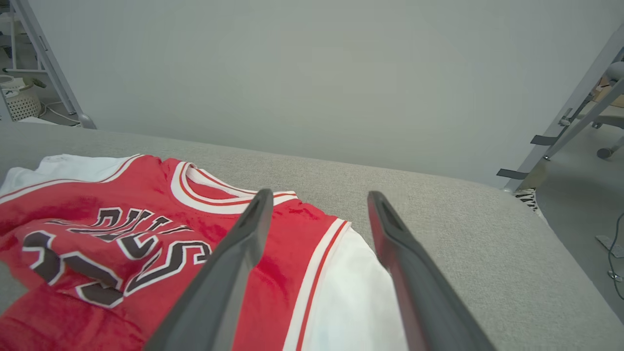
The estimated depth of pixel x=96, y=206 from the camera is 0.230 m.
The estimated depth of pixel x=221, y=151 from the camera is 0.391 m.
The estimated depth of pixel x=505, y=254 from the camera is 0.266 m.
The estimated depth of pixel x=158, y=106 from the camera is 0.612 m.
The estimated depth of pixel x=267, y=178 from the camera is 0.331 m.
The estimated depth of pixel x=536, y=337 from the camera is 0.198 m.
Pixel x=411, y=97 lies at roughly 0.475 m from the camera.
